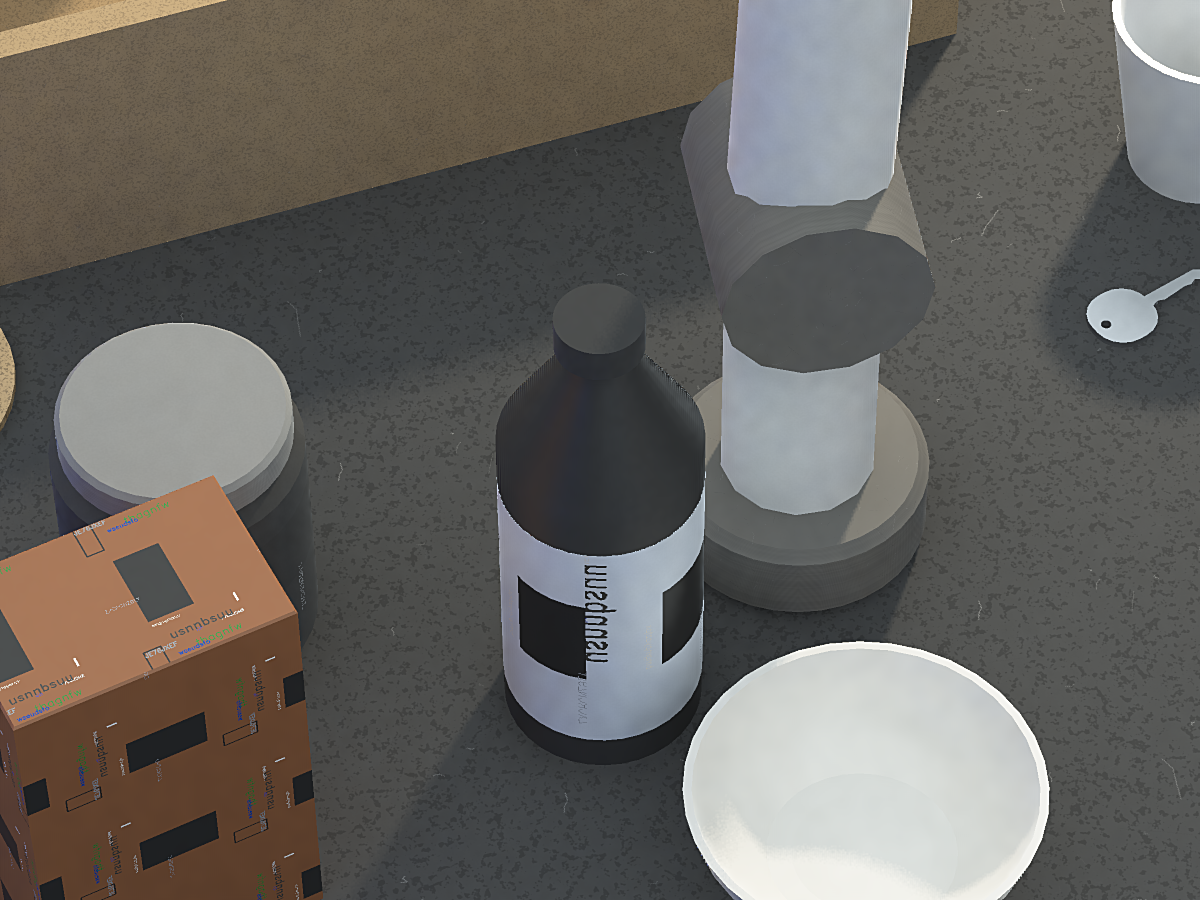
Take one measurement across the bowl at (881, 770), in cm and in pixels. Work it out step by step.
Physical span ≈ 12.2 cm
Opposite edges: (684, 770), (1045, 770)
Span in the image = 1045 − 684 = 361 px
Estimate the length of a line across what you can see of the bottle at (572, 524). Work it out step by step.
Physical span ≈ 6.9 cm
Opposite edges: (498, 524), (704, 524)
Span in the image = 704 − 498 = 206 px
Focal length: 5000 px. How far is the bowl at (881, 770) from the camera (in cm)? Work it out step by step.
Distance from the camera = focal length × physical span ÷ span in the image = 5000 × 12.2 ÷ 361 = 169.0 cm
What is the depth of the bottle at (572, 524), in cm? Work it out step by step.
Distance from the camera = focal length × physical span ÷ span in the image = 5000 × 6.9 ÷ 206 = 167.5 cm
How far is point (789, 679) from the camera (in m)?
1.721
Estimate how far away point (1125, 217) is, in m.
1.900
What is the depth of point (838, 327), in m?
1.671
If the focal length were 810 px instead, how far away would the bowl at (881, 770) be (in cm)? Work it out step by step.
Distance from the camera = focal length × physical span ÷ span in the image = 810 × 12.2 ÷ 361 = 27.4 cm
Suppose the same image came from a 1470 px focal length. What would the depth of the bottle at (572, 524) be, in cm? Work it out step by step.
Distance from the camera = focal length × physical span ÷ span in the image = 1470 × 6.9 ÷ 206 = 49.2 cm
